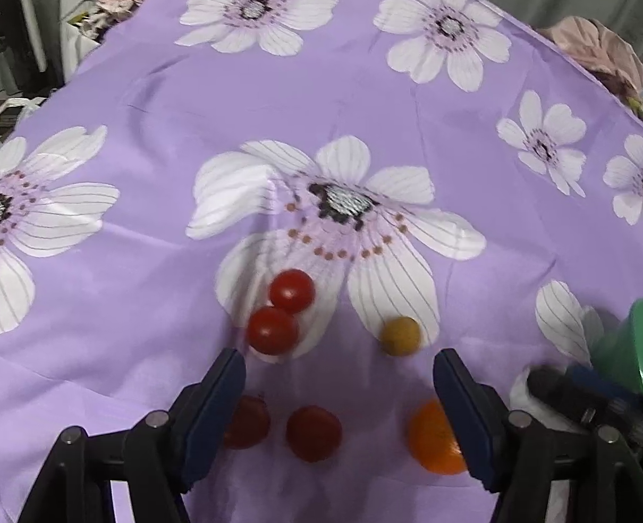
Question: How far is the spot at pixel (275, 428) from where the picture was taken? Use a full sentence.
Answer: The distance between the lens and the spot at pixel (275, 428) is 14.8 cm.

Question: What distance separates the spot at pixel (275, 428) from the spot at pixel (255, 67)? Use a full sentence.
Answer: From the spot at pixel (275, 428) to the spot at pixel (255, 67) it is 41.0 cm.

Question: How far off is the spot at pixel (323, 134) from whoever took this picture? Use a full sentence.
Answer: The camera's distance to the spot at pixel (323, 134) comes out to 30.9 cm.

Question: Tell me whether the spot at pixel (255, 67) is closer to the camera than the spot at pixel (121, 185).
Answer: no

Question: Between the spot at pixel (111, 210) and the spot at pixel (466, 4), which is further from where the shot was taken? Use a full sentence.
Answer: Given the spot at pixel (466, 4) and the spot at pixel (111, 210), the farther one from the lens is the spot at pixel (466, 4).

Question: How far is the spot at pixel (111, 210) from the spot at pixel (466, 4)? Use a full sentence.
Answer: The distance separating the spot at pixel (111, 210) and the spot at pixel (466, 4) is roughly 60.2 cm.

